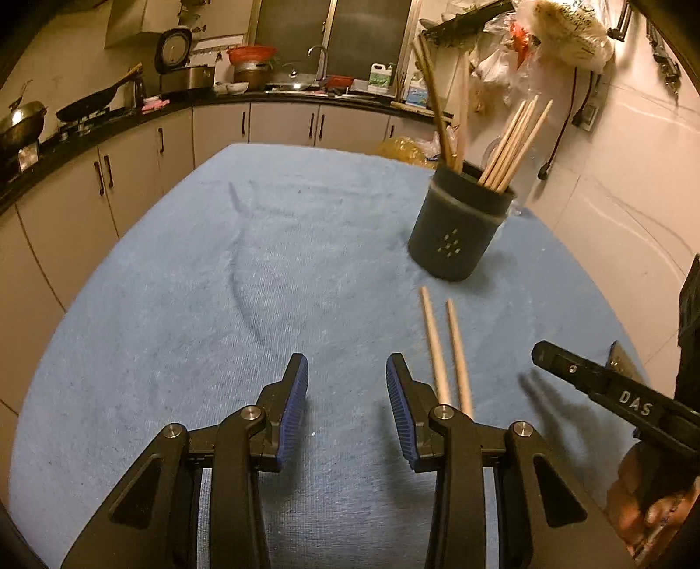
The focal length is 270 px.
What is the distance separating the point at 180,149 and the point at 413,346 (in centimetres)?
150.0

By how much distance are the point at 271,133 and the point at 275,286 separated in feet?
4.459

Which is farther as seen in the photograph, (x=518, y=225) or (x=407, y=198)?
(x=518, y=225)

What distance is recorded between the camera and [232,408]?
0.126m

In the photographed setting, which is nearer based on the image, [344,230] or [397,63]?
[344,230]

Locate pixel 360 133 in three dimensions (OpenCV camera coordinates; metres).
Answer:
(0.063, -0.832, 1.238)

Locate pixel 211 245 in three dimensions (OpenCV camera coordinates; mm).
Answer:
(-125, -42, 221)

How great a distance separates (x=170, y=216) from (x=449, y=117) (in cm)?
148.4

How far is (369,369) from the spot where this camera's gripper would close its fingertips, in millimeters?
37

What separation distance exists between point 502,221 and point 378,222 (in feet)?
0.463

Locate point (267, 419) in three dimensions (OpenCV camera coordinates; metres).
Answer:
(-0.026, 0.041, 0.076)

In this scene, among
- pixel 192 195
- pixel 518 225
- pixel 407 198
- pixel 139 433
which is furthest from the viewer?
pixel 518 225

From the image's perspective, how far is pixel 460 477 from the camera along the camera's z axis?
51mm

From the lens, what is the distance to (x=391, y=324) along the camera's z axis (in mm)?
193

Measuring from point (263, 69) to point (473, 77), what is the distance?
4.025 ft

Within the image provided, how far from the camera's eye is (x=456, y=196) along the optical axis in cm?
20.0

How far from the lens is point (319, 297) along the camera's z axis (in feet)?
0.653

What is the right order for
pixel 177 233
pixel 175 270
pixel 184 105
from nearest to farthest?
pixel 175 270, pixel 177 233, pixel 184 105

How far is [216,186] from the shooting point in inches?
12.29

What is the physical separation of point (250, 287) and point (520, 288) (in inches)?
11.01

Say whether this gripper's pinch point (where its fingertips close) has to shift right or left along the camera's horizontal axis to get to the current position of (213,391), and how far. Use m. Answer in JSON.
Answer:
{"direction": "left", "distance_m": 0.075}

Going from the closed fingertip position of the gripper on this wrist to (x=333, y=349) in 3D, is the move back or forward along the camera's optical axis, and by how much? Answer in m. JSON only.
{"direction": "forward", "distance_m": 0.038}

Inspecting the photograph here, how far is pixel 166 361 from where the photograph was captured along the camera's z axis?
0.441 ft

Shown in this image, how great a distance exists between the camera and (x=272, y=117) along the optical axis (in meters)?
1.145

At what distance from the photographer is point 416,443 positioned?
0.068 meters

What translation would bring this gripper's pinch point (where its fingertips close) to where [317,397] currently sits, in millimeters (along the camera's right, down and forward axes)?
(-17, 24, 12)

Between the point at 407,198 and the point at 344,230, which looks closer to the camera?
the point at 344,230
